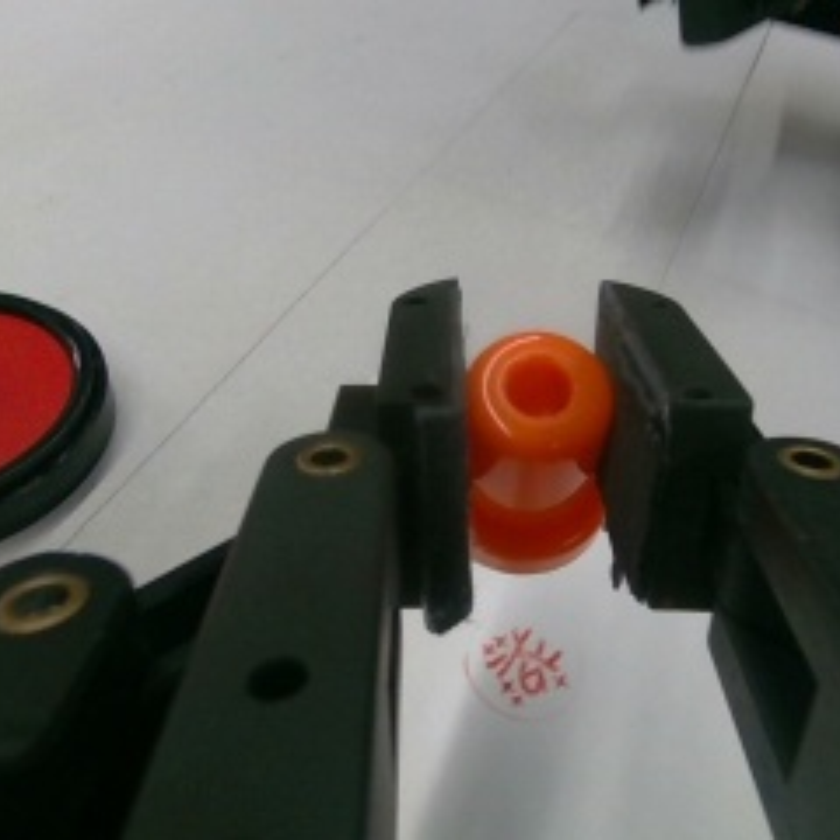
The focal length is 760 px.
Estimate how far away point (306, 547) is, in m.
0.06
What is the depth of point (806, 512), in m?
0.07
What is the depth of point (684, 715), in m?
0.15
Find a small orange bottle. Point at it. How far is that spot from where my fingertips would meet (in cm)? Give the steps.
Where the fingertips would meet: at (509, 387), depth ≈ 10.8 cm
Small orange bottle: at (540, 397), depth ≈ 9.8 cm
Ahead = object depth - fingertip depth = 9.8 - 10.8 = -1.0 cm
Right of the fingertips ≈ 0.4 cm
Down from the fingertips ≈ 0.2 cm
Distance = √(ahead² + right² + down²) = √((-1.0)² + 0.4² + 0.2²) = 1.1 cm
